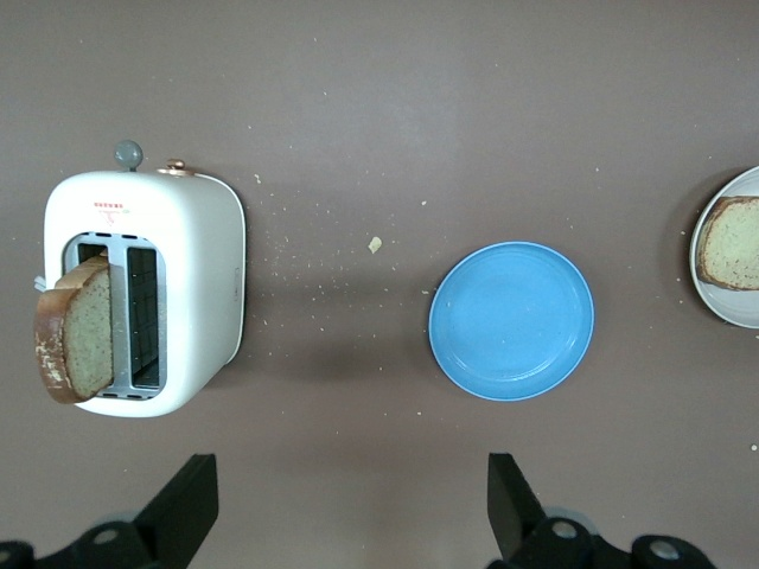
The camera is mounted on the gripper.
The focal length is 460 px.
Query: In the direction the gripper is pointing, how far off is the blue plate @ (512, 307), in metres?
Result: 0.401 metres along the approach axis.
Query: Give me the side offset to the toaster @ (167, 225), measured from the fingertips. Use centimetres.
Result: Roughly 17.2 centimetres left.
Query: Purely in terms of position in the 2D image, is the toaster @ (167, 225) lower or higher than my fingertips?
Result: The toaster @ (167, 225) is higher in the 2D image.
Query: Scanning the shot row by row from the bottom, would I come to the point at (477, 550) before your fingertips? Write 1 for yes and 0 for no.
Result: 1.
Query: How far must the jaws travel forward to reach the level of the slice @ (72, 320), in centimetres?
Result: Looks like 18.6 centimetres.
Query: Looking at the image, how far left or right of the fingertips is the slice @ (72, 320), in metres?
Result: Approximately 0.228 metres left.
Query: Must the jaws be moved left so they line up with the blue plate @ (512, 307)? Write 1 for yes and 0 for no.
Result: 0
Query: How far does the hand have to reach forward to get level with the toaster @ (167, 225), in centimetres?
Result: Close to 23.0 centimetres.
